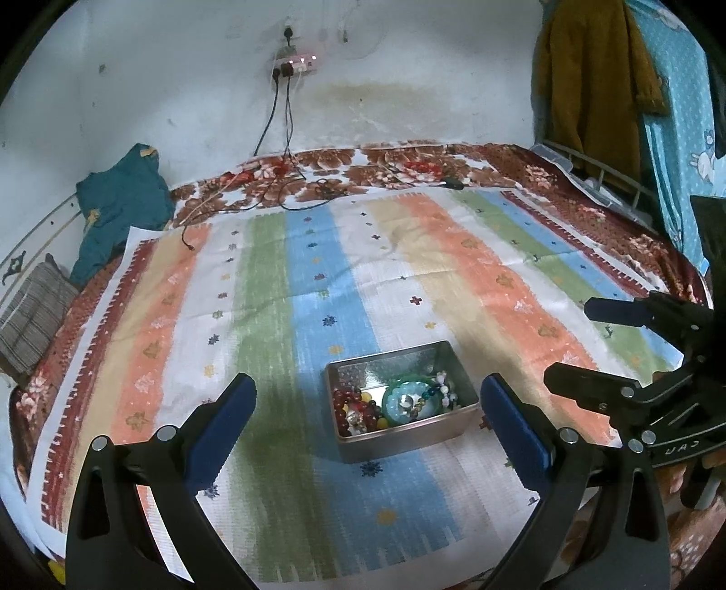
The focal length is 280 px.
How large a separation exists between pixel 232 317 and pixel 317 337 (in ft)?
0.51

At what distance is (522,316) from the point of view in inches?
16.66

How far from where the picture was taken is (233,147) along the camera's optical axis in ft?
2.86

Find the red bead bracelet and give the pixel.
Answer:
[345,401]

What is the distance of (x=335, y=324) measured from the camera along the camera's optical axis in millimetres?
422

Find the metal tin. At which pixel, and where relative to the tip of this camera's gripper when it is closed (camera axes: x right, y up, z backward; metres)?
(408, 438), offset (0.040, -0.099, -0.114)

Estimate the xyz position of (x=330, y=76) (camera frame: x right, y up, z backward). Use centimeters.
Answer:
(-13.9, 82.8, -78.9)

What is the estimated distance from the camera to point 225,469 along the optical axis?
238mm

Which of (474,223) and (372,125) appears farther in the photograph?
(372,125)

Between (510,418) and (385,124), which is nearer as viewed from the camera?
(510,418)

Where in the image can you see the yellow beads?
[383, 423]

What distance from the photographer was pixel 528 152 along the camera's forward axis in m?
1.02

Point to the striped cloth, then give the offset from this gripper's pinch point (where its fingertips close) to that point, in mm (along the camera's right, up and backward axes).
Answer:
(408,272), offset (74, 84, -374)

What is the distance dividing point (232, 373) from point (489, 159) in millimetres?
1178

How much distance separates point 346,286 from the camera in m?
0.48

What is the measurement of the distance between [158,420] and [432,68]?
1.35 metres

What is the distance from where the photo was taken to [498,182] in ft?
3.03

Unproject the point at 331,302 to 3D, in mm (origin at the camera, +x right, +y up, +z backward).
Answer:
(-59, -4, -455)

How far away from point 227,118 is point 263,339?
3.023 feet

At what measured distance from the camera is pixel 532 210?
0.77 meters

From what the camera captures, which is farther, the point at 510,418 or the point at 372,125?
the point at 372,125
